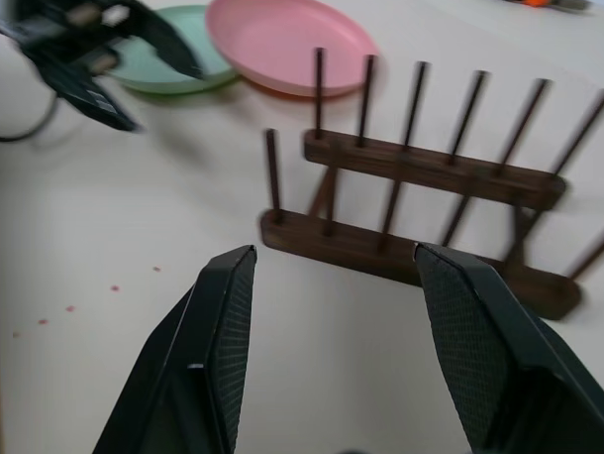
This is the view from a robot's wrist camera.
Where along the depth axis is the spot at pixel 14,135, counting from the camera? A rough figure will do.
35 cm.

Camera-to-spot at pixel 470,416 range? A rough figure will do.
7 cm.

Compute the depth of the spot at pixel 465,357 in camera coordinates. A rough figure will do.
8 cm.

